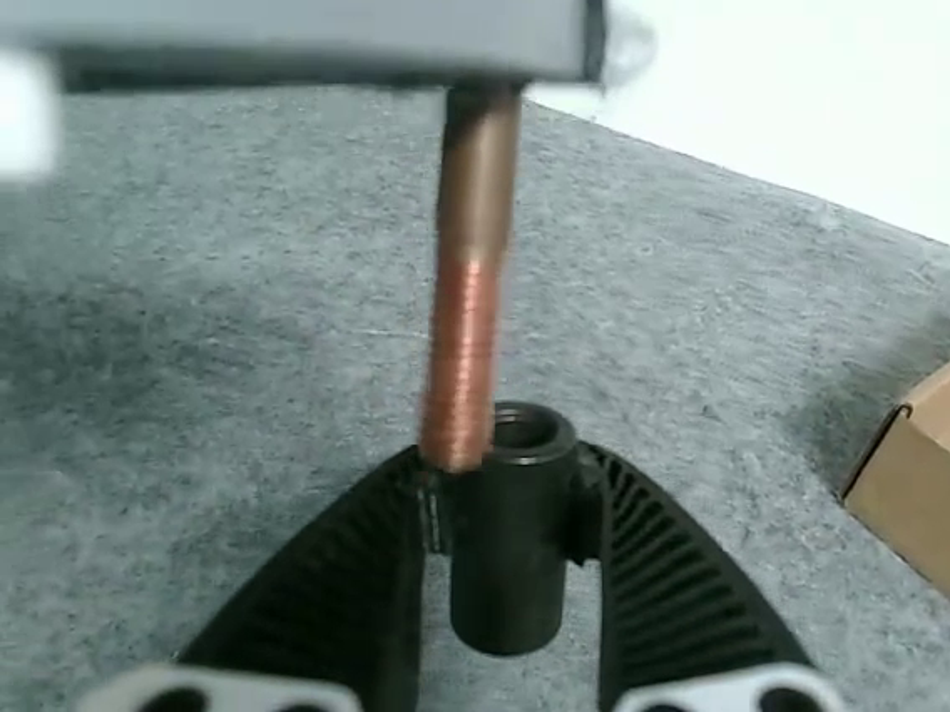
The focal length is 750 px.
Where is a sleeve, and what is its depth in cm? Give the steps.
Position in the image: (510, 552)
Opposite edges: (513, 403), (513, 656)
Size in pixels = 656 - 403 = 253 px
True size ≈ 4.2 cm
Depth = focal length × true size / size in pixels = 750 × 4.2 / 253 = 12.5 cm
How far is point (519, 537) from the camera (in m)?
0.118
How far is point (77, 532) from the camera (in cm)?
21.6
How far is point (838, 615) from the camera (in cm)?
23.3
